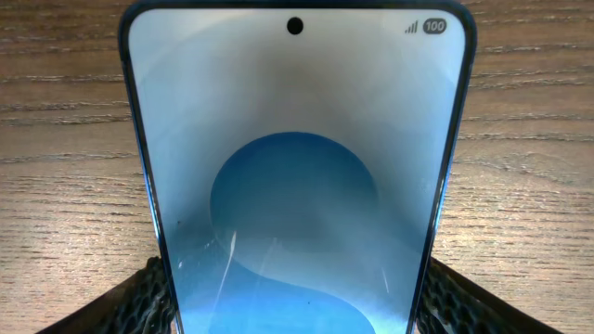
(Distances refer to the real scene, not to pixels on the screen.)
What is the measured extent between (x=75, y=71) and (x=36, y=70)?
0.01 meters

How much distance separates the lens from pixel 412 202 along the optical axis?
76mm

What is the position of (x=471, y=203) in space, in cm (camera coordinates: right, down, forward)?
(5.2, 1.1, 8.9)

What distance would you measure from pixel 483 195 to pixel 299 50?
0.07 meters

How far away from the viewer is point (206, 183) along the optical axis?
75 millimetres

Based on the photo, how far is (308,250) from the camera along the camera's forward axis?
0.08 meters

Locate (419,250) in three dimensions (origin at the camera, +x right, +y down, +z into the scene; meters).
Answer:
(0.033, 0.022, 0.081)

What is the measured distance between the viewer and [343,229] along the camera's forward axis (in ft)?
0.26

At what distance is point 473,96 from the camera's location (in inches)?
3.06

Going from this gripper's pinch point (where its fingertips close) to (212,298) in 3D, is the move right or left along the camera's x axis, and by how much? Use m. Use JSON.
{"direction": "left", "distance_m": 0.024}

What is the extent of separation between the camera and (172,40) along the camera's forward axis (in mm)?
62

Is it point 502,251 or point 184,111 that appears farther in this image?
point 502,251

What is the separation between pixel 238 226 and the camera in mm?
79

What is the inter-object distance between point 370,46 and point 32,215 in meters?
0.11

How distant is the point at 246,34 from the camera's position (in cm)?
6.2

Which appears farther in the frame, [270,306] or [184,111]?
[270,306]

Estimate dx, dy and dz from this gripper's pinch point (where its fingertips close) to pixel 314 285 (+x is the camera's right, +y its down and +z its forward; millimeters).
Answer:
(6, 0, -9)

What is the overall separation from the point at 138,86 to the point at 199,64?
0.01 m

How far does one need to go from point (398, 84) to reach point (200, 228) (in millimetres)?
60

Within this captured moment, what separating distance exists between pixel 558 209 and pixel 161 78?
0.12 metres

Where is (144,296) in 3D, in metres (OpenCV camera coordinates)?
(-0.039, 0.033, 0.077)

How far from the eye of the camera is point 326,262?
83 mm

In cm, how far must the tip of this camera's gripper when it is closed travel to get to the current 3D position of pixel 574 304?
9.8
